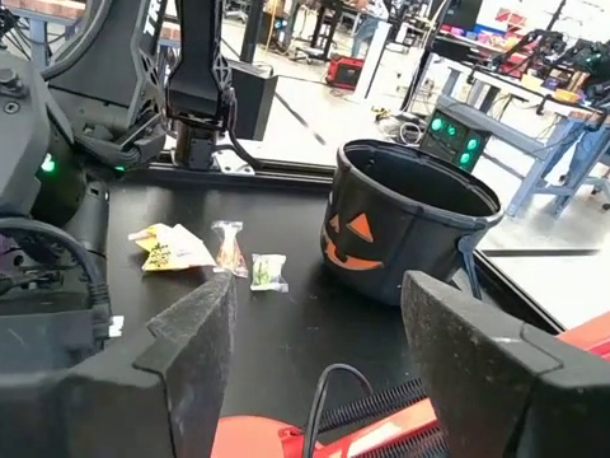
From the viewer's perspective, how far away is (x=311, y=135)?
3.547 meters

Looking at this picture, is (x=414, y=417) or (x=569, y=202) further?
(x=569, y=202)

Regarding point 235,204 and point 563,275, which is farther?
point 563,275

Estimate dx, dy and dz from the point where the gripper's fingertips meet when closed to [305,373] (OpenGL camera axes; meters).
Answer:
(-0.003, -0.105, -0.245)

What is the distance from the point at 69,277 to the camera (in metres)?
0.198

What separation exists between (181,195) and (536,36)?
13.531 ft

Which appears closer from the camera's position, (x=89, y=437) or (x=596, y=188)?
(x=89, y=437)

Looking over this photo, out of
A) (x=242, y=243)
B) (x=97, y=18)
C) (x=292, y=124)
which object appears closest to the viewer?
(x=97, y=18)

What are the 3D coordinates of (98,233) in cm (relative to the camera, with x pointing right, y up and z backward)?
(-11.5, -0.2, -22.2)

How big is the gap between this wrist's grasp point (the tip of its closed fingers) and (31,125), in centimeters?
14.0

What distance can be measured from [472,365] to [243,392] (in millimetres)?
276

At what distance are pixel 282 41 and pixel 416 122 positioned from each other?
2048 mm

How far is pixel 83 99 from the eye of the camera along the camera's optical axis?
0.784 feet

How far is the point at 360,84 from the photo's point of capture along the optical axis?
5.036 m

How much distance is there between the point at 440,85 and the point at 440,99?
633 millimetres

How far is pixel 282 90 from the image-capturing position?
4.530m

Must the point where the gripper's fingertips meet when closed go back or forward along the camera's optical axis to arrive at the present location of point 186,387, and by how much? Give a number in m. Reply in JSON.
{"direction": "back", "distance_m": 0.042}

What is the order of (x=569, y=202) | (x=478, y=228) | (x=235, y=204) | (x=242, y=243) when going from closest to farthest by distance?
1. (x=478, y=228)
2. (x=242, y=243)
3. (x=235, y=204)
4. (x=569, y=202)

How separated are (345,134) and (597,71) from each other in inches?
80.45

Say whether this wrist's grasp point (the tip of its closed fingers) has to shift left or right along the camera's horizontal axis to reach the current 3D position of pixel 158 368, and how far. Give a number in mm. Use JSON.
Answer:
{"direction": "left", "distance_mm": 24}

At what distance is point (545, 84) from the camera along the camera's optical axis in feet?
11.659

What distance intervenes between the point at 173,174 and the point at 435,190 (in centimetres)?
34.9

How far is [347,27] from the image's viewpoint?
531.7cm

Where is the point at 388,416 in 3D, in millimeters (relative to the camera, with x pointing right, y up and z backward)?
(37, -85, -189)

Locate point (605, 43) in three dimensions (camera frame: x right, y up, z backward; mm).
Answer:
(2353, 1452, -3374)

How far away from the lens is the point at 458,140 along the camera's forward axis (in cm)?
365.8

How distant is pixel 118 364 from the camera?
59 mm
